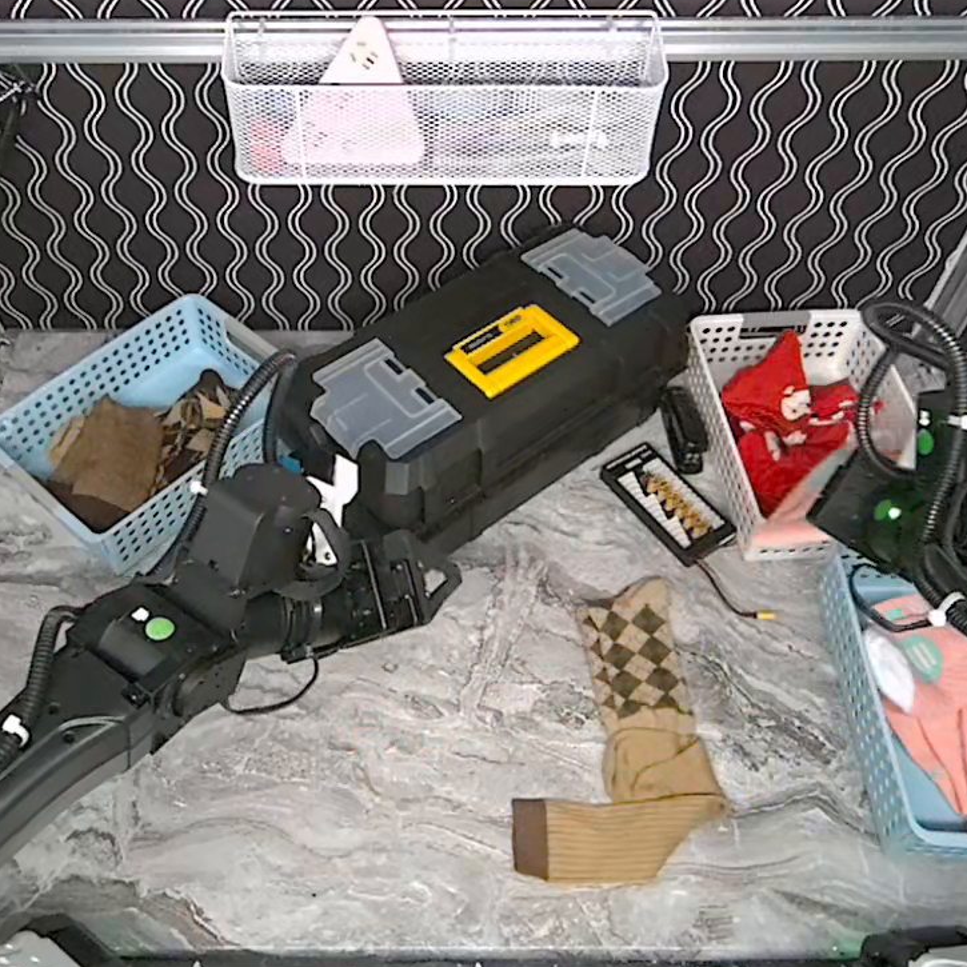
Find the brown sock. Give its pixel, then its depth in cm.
(104, 467), 99.9 cm
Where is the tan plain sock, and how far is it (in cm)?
(664, 784), 87.6 cm
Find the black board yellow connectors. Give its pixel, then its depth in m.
(664, 499), 1.059 m
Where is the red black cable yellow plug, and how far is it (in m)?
(752, 615), 0.985 m
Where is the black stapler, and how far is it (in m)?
(683, 426), 1.110 m
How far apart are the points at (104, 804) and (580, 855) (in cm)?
41.5
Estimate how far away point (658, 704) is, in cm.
92.3
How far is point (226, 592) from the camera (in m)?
0.588
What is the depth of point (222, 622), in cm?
59.0
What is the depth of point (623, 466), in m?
1.086
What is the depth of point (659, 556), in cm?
104.0
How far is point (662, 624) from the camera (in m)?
0.972
